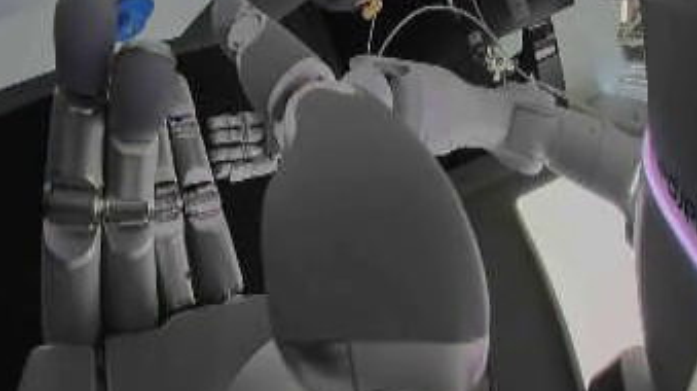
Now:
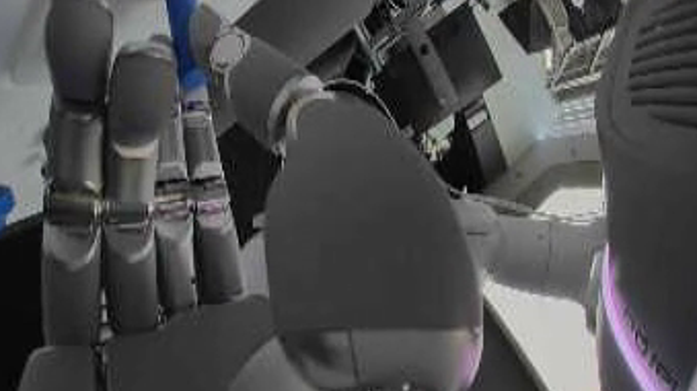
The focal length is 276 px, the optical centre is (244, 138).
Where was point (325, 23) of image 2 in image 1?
out of view
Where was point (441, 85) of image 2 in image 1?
out of view
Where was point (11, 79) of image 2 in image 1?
out of view
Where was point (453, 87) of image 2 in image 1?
out of view
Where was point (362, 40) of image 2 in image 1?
out of view
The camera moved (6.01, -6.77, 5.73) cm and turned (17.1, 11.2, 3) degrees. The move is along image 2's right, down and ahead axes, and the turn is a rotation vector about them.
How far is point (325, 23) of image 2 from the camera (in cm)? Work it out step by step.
In image 1: out of view, so can't triangulate
Depth ≈ 42.3 cm
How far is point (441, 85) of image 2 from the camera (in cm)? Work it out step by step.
In image 1: out of view, so can't triangulate
Depth ≈ 91.9 cm
